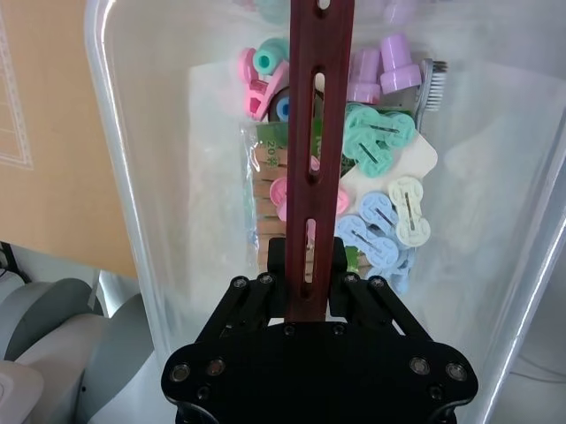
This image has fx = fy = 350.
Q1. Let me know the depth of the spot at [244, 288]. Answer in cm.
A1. Roughly 15.2 cm.

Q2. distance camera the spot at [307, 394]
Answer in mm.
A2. Roughly 102 mm.

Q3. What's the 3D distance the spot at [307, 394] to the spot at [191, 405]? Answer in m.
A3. Roughly 0.034 m.

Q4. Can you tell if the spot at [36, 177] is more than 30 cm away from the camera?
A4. Yes.

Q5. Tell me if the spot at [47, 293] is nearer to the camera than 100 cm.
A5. Yes.

